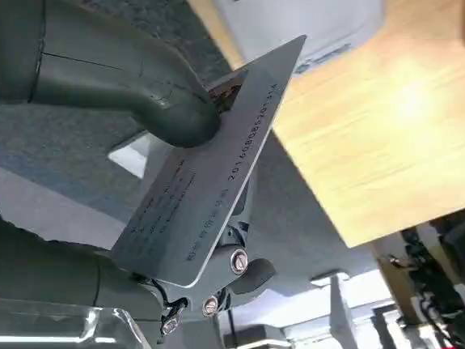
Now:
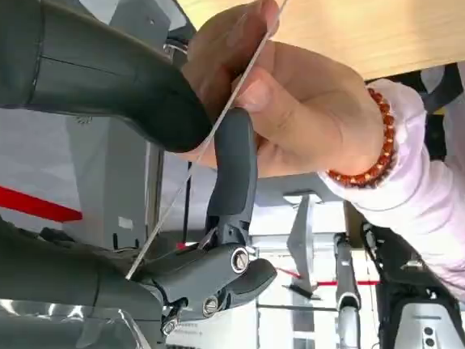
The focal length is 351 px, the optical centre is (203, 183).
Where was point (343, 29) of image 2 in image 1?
[453, 182]
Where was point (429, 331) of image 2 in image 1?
out of view
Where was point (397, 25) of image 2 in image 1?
out of view
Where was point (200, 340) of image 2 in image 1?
out of view
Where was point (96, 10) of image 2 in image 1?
[124, 161]
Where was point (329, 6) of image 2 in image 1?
[446, 172]
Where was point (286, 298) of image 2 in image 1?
out of view
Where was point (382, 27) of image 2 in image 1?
out of view
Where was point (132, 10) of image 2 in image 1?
[162, 156]
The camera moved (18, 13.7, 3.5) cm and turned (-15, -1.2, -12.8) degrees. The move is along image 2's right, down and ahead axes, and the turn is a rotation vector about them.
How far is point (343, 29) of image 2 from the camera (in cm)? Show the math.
Same point in image 1: (453, 182)
Lens distortion: small
With the camera's turn undone = (453, 182) rotated by (15, 1.2, 12.8) degrees = (472, 147)
Shift in x = 472 - 343 = 129 px
Pixels from centre = 472 - 203 = 269 px
Depth = (focal length × move right - pixels from centre × move ahead) / shift = (351 × 18 - 269 × 3.5) / 129 = (6318 - 941.5) / 129 = 5376.5 / 129 = 41.7 cm
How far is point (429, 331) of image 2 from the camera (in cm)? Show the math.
Same point in image 1: out of view, so can't triangulate
Estimated depth ≈ 136.6 cm
